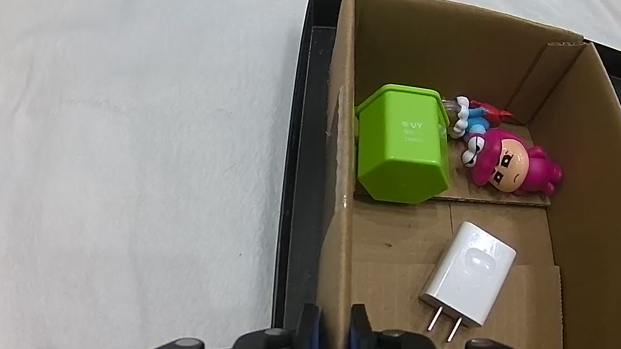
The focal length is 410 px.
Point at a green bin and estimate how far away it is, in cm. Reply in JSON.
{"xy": [401, 122], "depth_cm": 21.1}
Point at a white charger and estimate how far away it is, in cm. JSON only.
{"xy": [465, 282], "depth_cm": 20.5}
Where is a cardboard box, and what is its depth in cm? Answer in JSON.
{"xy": [584, 302], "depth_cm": 20.7}
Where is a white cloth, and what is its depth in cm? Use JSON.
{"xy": [98, 85], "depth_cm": 29.5}
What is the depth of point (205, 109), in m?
0.288
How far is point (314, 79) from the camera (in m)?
0.302
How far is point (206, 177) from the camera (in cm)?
26.6
